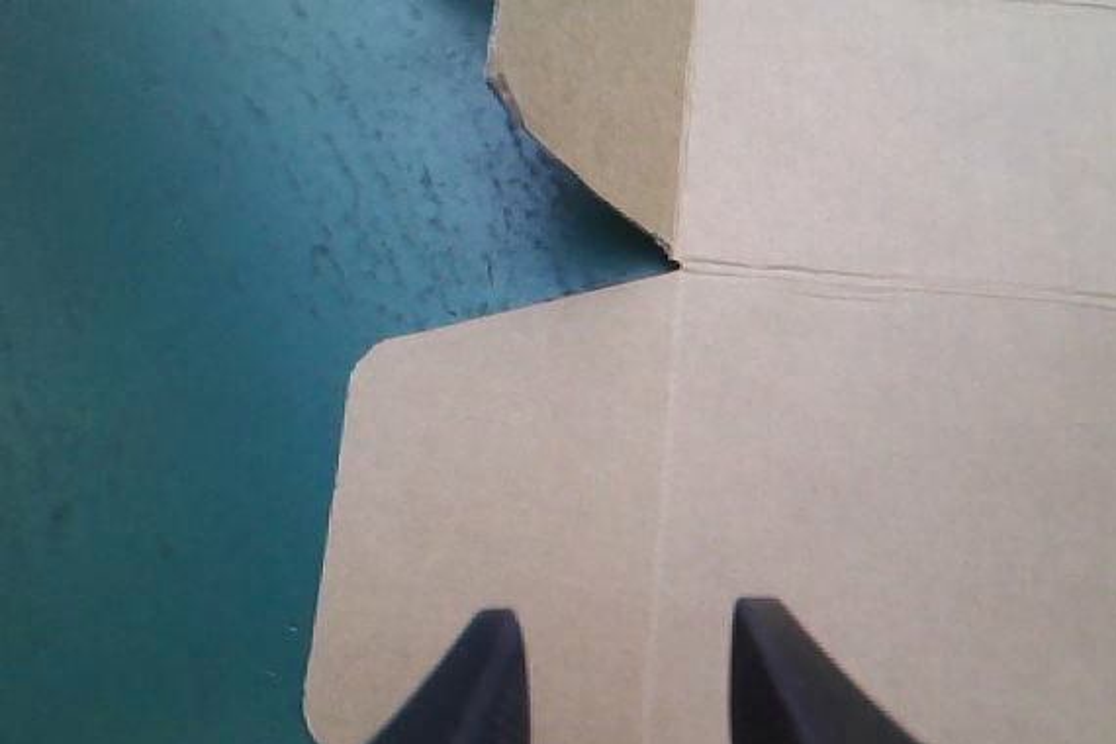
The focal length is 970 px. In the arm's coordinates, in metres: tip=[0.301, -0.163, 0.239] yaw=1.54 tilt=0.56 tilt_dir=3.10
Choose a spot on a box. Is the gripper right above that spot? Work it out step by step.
Box: pixel (940, 492)
Where the gripper would land: (622, 638)
Error right in the image ≈ 0.096 m
Error up in the image ≈ 0.040 m
Image right, in the arm's axes = (cos(yaw), sin(yaw)) = (cos(1.54), sin(1.54)) = (0.031, 1.000)
Image up, in the arm's axes = (-sin(yaw), cos(yaw)) = (-1.000, 0.031)
Move = error right × image right + error up × image up = 0.096 × (0.031, 1.000) + 0.040 × (-1.000, 0.031) = (-0.037, 0.097) m
Goal = tip + move = (0.301, -0.163) + (-0.037, 0.097) = (0.264, -0.066) m
Length of the move = √((-0.037)² + 0.097²) = 0.104 m
Lined up (within 0.02 m)? 0.104 ≥ 0.02, so no
